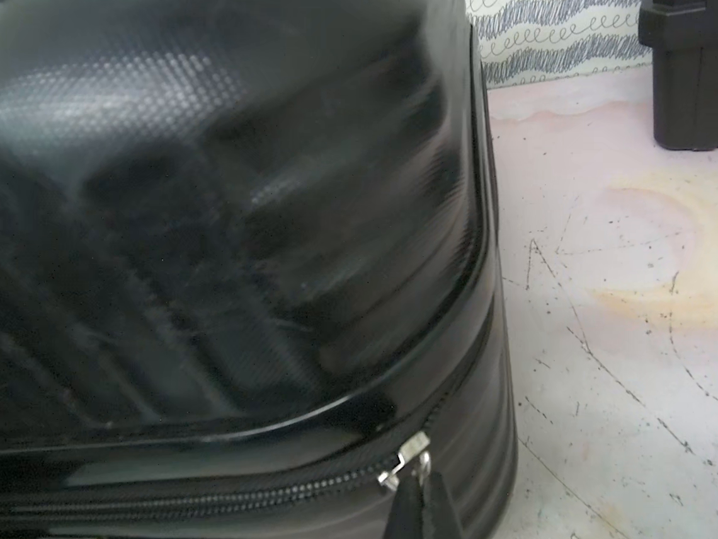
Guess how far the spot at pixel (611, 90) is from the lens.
Approximately 422 millimeters.

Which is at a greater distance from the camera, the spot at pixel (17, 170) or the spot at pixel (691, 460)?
The spot at pixel (691, 460).

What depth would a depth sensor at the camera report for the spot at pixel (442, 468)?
Approximately 127 millimeters.

